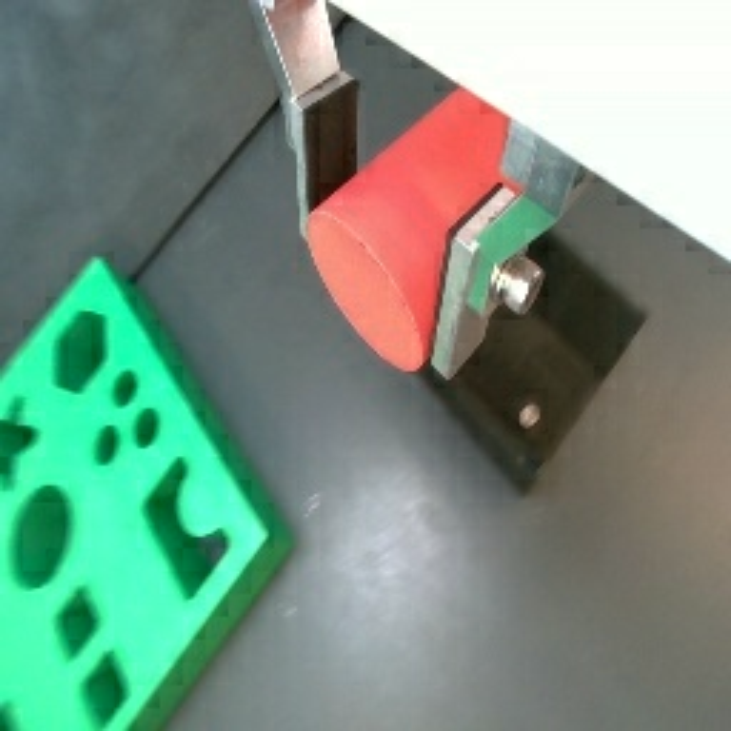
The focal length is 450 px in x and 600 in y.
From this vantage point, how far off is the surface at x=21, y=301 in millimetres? about 373 mm
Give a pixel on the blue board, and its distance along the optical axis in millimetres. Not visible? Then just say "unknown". unknown
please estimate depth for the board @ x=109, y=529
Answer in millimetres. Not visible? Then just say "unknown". about 293 mm
